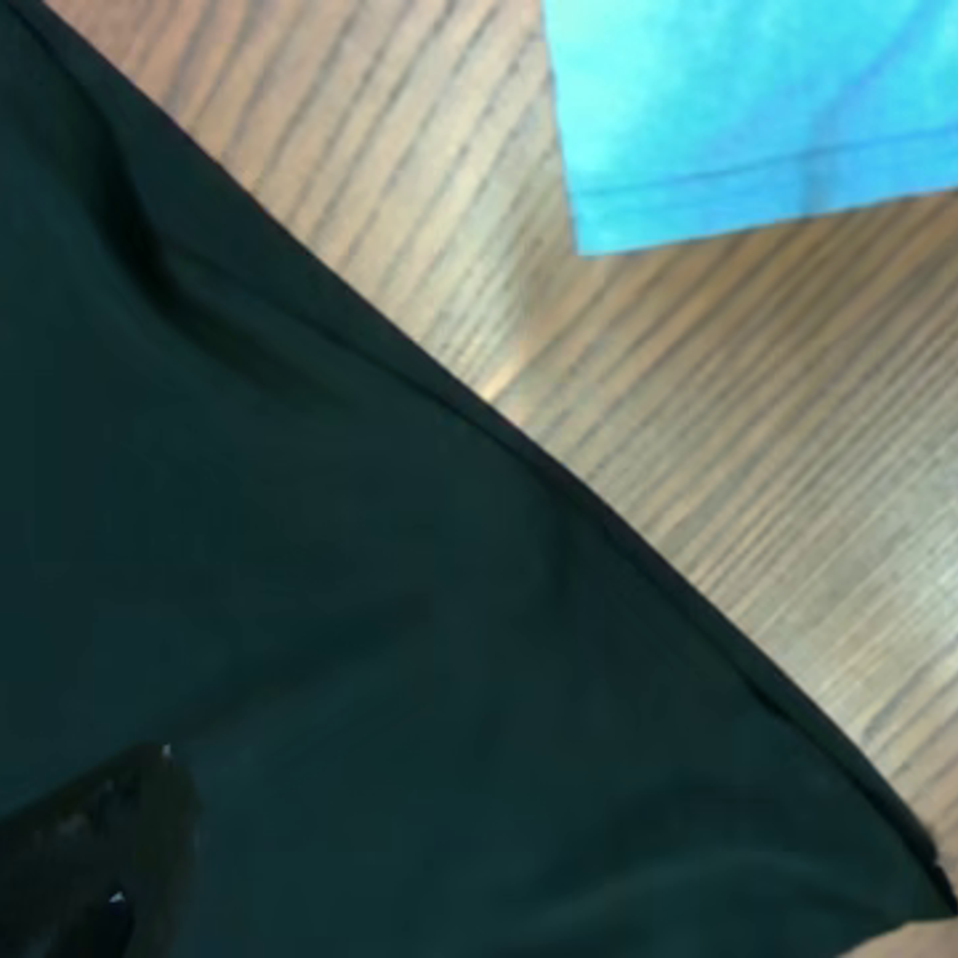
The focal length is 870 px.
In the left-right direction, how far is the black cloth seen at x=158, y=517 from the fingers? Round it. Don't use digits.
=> Left by fourteen centimetres.
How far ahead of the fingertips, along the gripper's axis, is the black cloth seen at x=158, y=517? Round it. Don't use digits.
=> Seventeen centimetres.
